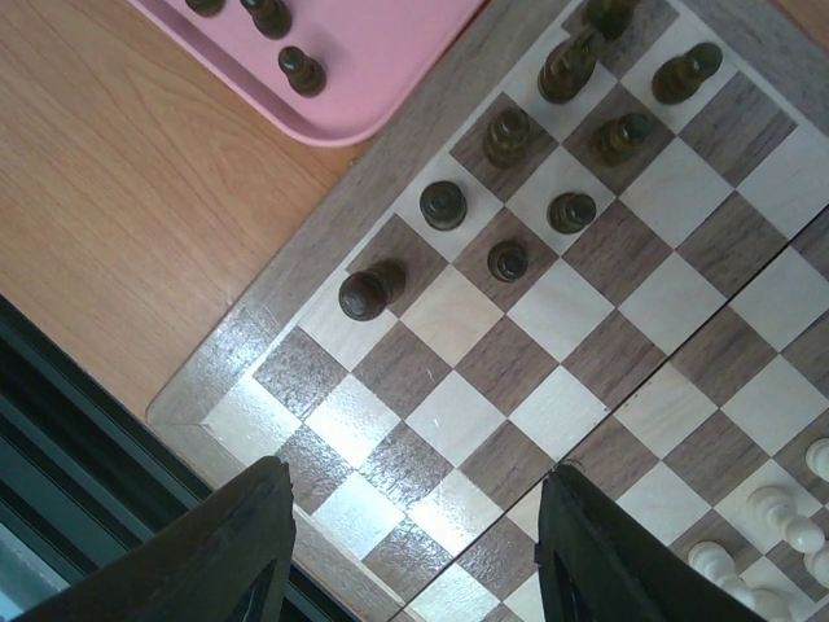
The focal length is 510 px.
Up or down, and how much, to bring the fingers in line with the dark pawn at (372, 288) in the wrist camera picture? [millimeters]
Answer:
Up by 10 mm
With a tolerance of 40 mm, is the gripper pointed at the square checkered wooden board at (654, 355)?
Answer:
No
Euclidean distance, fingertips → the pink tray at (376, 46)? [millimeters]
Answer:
189 mm
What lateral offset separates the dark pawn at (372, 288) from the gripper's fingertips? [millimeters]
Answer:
Left by 16 mm
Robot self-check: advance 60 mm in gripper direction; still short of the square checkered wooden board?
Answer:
Yes
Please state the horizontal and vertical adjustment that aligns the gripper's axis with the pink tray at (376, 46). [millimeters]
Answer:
Left by 21 mm; up by 80 mm
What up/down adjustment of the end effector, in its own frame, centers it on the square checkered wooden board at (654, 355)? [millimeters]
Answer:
Down by 30 mm
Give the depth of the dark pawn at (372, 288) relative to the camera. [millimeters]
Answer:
157 mm
